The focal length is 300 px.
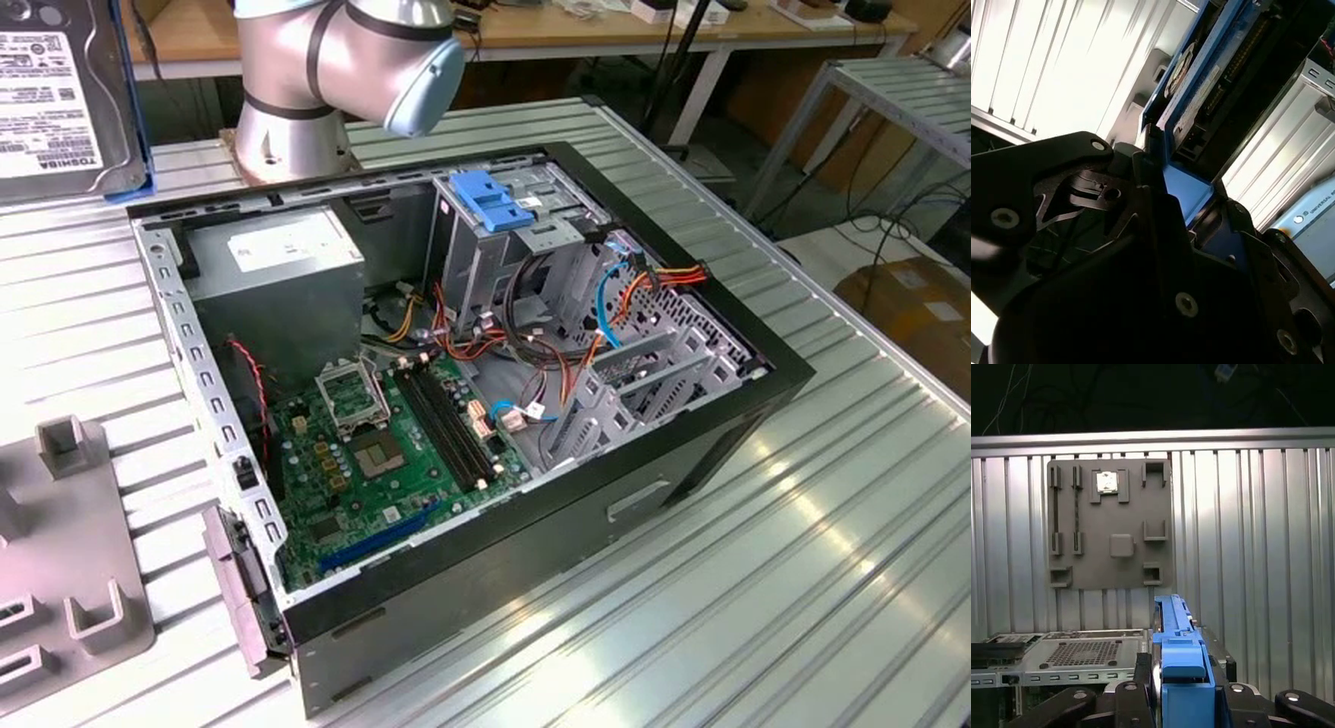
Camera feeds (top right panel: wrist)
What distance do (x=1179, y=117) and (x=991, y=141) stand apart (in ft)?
5.138

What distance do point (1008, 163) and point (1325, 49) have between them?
1.083ft

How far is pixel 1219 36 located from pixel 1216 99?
0.104 ft

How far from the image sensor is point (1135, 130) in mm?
520

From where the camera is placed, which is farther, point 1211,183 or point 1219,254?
point 1211,183

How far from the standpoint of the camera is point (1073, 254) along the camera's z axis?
5.920 ft

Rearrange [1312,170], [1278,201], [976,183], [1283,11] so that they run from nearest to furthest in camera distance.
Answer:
[976,183]
[1283,11]
[1312,170]
[1278,201]

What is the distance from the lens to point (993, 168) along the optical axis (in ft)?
0.259

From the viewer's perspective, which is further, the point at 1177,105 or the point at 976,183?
the point at 1177,105

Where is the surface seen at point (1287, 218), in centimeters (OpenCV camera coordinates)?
(25.4, 6.8, 56.4)

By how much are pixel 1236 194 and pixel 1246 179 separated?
0.121ft

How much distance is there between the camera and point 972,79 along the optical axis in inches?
19.69

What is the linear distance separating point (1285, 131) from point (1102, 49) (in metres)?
0.334

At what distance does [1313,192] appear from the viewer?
53.5cm

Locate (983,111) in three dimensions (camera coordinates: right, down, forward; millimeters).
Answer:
(-298, -123, 525)

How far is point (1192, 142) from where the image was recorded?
0.133 metres

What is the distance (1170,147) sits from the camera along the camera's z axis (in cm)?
14.2

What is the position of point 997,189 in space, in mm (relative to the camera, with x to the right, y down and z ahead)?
(-38, 2, 74)

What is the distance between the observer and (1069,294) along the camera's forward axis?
65 mm

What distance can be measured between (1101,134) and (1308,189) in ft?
1.332

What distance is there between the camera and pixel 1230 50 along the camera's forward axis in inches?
4.79

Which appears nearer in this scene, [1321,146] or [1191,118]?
[1191,118]

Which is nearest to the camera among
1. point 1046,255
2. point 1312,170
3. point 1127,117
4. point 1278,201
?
point 1127,117
